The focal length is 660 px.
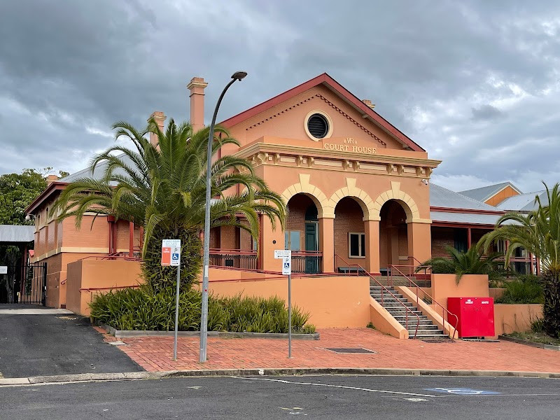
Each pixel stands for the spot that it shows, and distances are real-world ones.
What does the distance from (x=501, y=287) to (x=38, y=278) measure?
70.8 ft

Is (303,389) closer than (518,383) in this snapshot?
Yes

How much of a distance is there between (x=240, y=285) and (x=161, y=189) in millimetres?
5293

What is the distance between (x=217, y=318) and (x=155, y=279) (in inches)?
83.6

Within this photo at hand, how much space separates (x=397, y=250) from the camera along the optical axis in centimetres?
3153

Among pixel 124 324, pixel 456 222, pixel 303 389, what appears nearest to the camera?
pixel 303 389

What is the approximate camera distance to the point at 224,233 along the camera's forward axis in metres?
27.9

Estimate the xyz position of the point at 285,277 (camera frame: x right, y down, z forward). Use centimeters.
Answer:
(19, 246, 2402)

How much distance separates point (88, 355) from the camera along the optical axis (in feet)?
50.7

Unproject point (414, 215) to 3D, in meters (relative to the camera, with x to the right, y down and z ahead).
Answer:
(5.88, 0.23, 28.94)

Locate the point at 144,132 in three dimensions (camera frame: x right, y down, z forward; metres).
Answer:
(-3.96, -2.26, 19.28)

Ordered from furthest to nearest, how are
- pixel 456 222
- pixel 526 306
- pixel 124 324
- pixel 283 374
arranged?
pixel 456 222, pixel 526 306, pixel 124 324, pixel 283 374

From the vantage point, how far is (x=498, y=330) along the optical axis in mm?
24359

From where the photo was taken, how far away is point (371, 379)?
1466 centimetres

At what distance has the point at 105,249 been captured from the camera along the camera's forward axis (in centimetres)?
2655

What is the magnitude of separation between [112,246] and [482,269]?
14.8 metres

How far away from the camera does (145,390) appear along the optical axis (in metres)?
11.8

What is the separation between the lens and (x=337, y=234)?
3045 centimetres

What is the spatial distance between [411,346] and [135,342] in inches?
332

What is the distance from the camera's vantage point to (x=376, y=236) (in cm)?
2817

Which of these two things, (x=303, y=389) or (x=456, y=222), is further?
(x=456, y=222)

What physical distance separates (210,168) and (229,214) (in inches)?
168

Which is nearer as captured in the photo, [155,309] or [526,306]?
[155,309]
